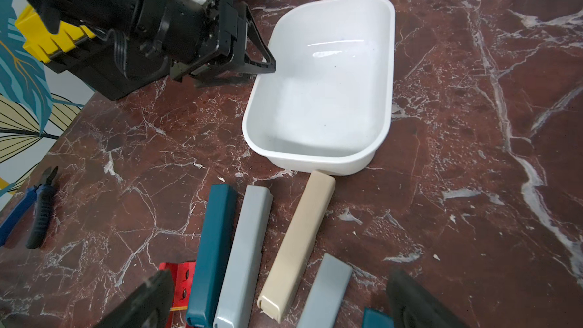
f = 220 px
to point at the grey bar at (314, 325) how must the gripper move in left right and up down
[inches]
1.2 inches right and 4.7 inches down to line up with the grey bar at (314, 325).
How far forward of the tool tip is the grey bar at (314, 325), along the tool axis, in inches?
Estimated 1.9 inches.
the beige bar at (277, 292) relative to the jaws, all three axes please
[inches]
I'd say 0.1 inches left, 4.6 inches down and 2.9 inches forward.
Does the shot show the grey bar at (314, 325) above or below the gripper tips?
In the shot, the grey bar at (314, 325) is below the gripper tips.
